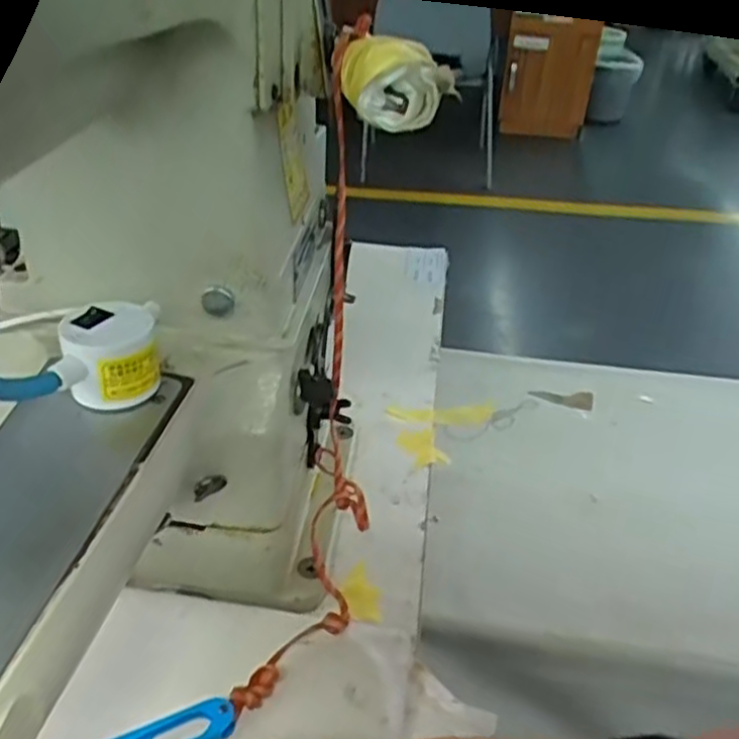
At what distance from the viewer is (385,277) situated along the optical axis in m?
0.681

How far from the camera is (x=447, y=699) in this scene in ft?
1.248

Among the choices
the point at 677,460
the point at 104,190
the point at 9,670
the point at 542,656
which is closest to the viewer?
the point at 9,670

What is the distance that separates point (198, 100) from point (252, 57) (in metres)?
0.027

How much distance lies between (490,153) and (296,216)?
252.9 cm

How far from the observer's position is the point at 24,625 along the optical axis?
8.58 inches

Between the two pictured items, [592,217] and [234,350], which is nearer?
[234,350]

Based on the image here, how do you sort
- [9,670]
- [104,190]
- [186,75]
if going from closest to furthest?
1. [9,670]
2. [186,75]
3. [104,190]

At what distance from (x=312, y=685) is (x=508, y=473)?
1.647 feet

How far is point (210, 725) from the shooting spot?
325mm

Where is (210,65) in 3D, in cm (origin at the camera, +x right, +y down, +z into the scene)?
(-5.8, -11.1, 27.1)

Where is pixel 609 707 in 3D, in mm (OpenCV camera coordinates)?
(211, 297, 651)

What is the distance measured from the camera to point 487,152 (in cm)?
270.6

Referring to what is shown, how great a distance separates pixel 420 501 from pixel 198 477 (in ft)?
0.608

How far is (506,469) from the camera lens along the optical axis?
81.6 cm

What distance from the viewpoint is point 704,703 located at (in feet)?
2.070

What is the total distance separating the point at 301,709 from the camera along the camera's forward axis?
33.8cm

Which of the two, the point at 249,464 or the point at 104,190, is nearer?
the point at 104,190

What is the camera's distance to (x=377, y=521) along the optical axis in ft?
1.542

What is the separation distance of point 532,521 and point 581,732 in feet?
0.658

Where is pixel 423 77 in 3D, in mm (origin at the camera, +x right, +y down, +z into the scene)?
(20, -106, 270)

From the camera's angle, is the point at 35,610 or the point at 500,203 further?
the point at 500,203

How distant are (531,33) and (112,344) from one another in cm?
227.7
